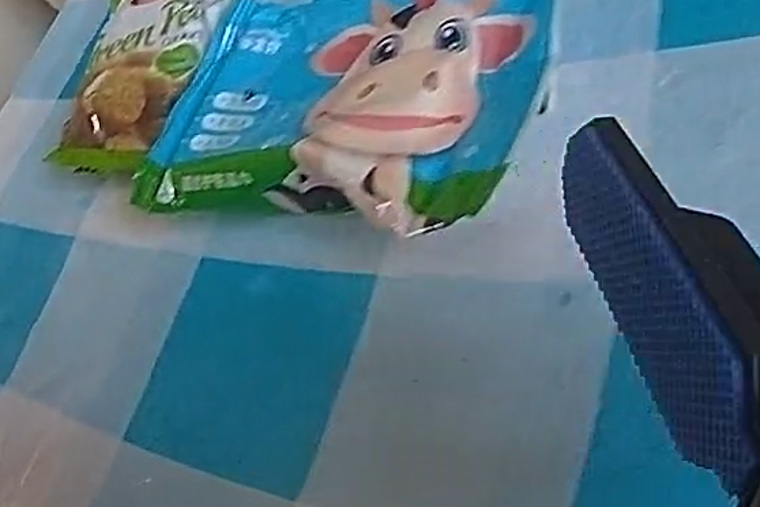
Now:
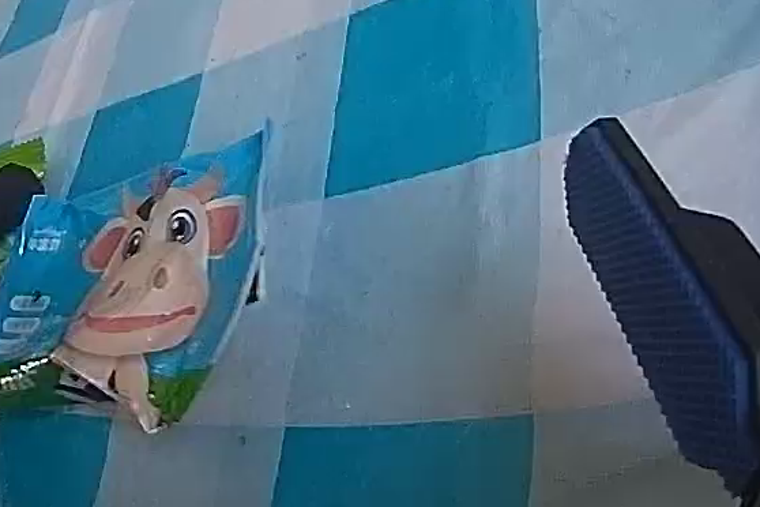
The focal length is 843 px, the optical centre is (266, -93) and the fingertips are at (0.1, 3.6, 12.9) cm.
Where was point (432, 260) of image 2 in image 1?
out of view
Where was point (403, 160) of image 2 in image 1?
[749, 17]
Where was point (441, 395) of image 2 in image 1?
out of view
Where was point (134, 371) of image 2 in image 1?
[395, 171]
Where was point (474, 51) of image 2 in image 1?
out of view
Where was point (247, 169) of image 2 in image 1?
out of view
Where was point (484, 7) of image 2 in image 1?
out of view
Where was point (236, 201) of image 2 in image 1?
[517, 18]
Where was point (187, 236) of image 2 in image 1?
[460, 45]
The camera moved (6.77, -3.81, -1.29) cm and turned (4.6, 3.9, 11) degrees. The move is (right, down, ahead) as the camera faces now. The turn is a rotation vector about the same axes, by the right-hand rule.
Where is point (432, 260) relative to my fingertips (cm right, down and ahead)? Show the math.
Same point in image 1: out of view, so can't triangulate
Estimated depth ~ 15.5 cm
Right of the camera ~ 3.3 cm
Down from the camera ~ 7.0 cm
Offset = (right, down, depth) - fingertips = (3.3, 7.0, 15.5) - (0.1, 3.6, 12.9) = (3.2, 3.4, 2.6) cm
Would the fingertips close on that exact spot? no
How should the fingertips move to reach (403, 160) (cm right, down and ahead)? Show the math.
Same point in image 1: (749, 17)
Lens distortion: too large to triangulate
Estimated depth ~ 17.9 cm
Right of the camera ~ 3.0 cm
Down from the camera ~ 5.6 cm
Offset = (right, down, depth) - fingertips = (3.0, 5.6, 17.9) - (0.1, 3.6, 12.9) = (2.9, 2.0, 5.0) cm
Would the fingertips close on that exact spot? no
